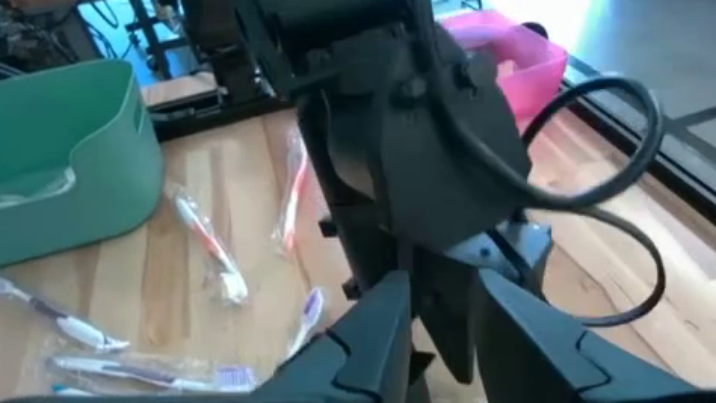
Find the distance between the surface at column 280, row 204 and the camera. In centimeters, please. Use a full sentence.
Answer:
The surface at column 280, row 204 appears at a camera distance of 52.0 cm.
How far is the surface at column 256, row 266 located from the surface at column 280, row 204 in centimeters? Use a full sentence.
Answer:
In the real scene, the surface at column 256, row 266 and the surface at column 280, row 204 are separated by 8.6 cm, point to point.
Quick one: depth of the surface at column 494, row 95 in centimeters? Use a full sentence.
Answer:
From the lens, the surface at column 494, row 95 is about 17.5 cm away.
How much farther from the viewer is the surface at column 55, row 3 than the surface at column 301, row 17 in centimeters? Use a full sentence.
Answer:
The range offset of the surface at column 55, row 3 beyond the surface at column 301, row 17 is 123.1 cm.
Is the surface at column 73, row 196 less than 30 cm from the camera?
Answer:
No
Along the viewing direction, how far away is the surface at column 354, row 366 in centimeters? Use a full sentence.
Answer:
From where the picture was taken, the surface at column 354, row 366 is about 6.5 cm away.
